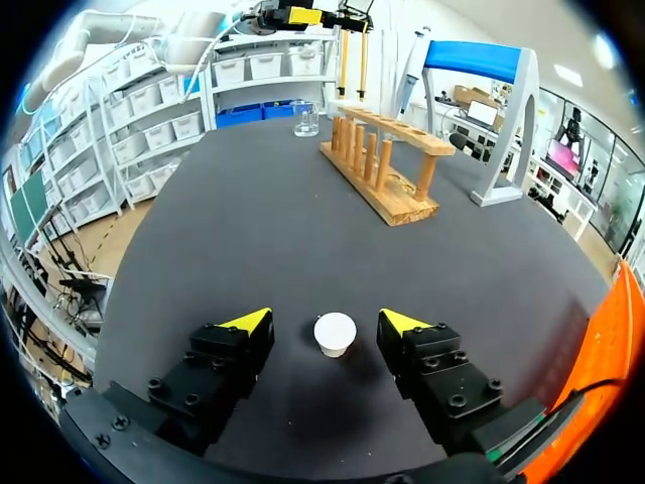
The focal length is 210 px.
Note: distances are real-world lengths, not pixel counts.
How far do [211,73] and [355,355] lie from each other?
6.789ft

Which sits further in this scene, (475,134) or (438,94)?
(475,134)

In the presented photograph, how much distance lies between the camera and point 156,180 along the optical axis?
1.55 metres

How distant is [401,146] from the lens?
42.7 cm

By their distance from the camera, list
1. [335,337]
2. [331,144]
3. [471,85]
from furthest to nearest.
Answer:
[471,85]
[331,144]
[335,337]

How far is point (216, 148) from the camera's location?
1.419ft

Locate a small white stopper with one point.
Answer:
(335, 334)

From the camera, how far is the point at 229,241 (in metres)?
0.19

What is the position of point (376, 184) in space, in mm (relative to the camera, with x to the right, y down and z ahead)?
(56, -59, 231)

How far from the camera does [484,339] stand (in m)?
0.11

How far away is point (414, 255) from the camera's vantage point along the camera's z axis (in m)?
0.18

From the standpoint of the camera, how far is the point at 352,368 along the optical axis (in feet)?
0.36

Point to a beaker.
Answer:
(304, 121)

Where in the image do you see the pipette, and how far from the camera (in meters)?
(410, 74), 0.314 meters

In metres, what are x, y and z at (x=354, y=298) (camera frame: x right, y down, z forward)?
(0.019, 0.045, 0.147)

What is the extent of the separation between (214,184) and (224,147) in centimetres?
20.5

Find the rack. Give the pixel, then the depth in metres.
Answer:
(383, 162), 0.210 metres

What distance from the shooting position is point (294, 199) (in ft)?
0.81

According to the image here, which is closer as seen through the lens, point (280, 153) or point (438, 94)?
point (280, 153)

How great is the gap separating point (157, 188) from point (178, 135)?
1.895ft
